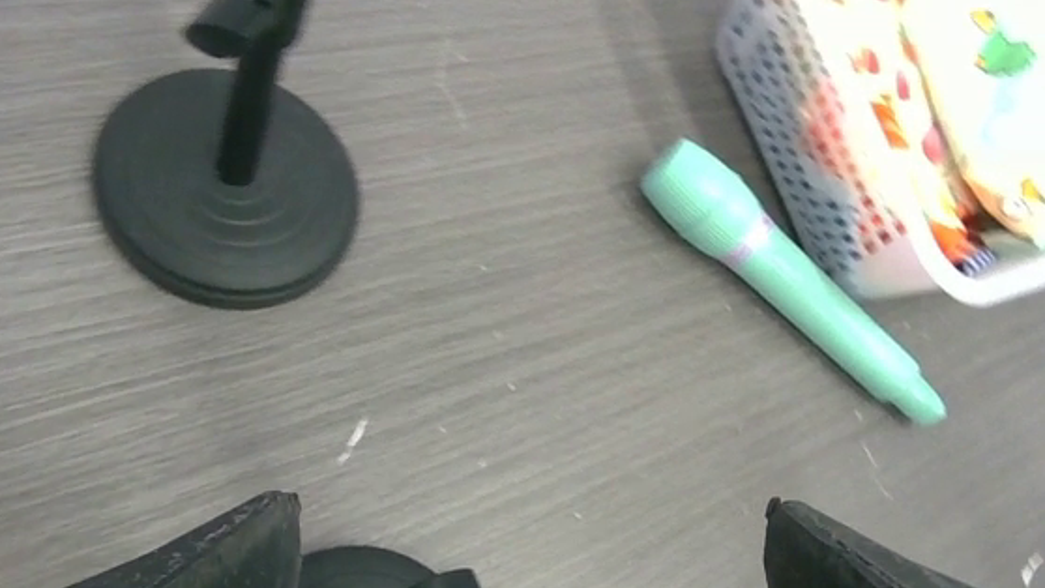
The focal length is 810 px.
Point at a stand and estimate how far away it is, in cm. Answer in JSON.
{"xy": [220, 171], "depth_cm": 33.8}
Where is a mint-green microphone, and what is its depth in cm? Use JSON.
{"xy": [693, 190], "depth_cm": 43.3}
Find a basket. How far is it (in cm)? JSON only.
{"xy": [866, 236], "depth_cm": 44.3}
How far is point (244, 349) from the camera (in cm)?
34.7
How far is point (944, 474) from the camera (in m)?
0.513
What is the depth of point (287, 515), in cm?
14.3
